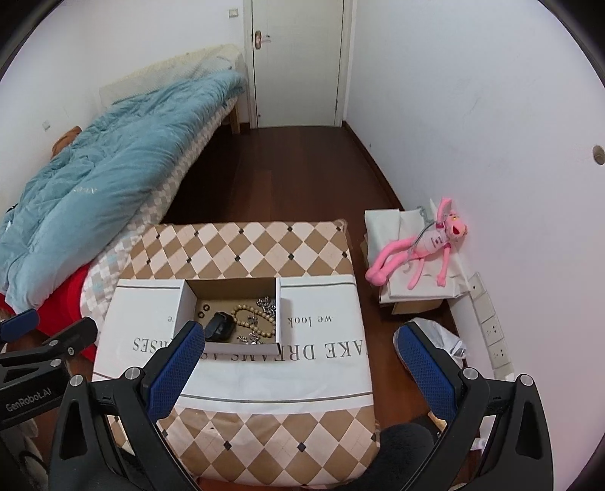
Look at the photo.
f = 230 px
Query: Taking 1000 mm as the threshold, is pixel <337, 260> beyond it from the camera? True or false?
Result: false
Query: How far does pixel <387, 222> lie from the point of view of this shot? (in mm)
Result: 927 mm
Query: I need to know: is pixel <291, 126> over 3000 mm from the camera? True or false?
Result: false
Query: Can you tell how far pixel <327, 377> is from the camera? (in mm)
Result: 359 mm
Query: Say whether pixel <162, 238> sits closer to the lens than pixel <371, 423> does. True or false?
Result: false
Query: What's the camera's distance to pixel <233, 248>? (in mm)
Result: 528 mm
